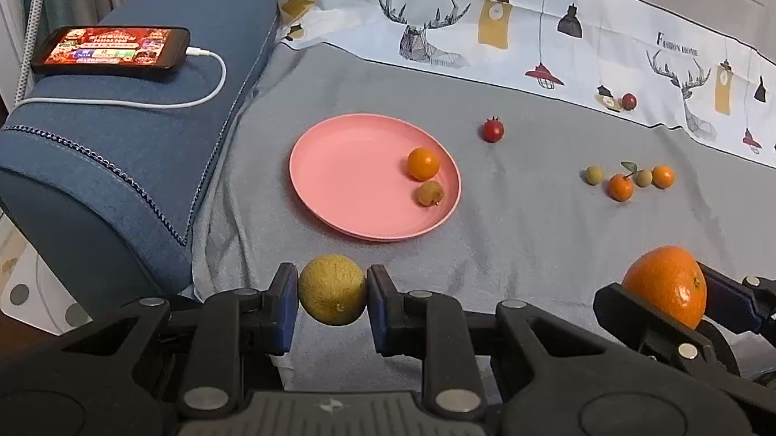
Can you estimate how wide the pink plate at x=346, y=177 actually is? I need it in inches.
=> Something like 7.9 inches.
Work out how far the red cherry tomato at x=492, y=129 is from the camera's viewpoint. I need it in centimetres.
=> Close to 58.0 centimetres.
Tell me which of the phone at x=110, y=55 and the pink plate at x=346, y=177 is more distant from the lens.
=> The pink plate sits farther back.
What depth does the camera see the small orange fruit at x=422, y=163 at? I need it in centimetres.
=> The depth is 49.7 centimetres.
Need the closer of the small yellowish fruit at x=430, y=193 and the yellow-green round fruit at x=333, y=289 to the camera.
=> the yellow-green round fruit
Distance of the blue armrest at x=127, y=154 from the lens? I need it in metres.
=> Its depth is about 0.317 metres.
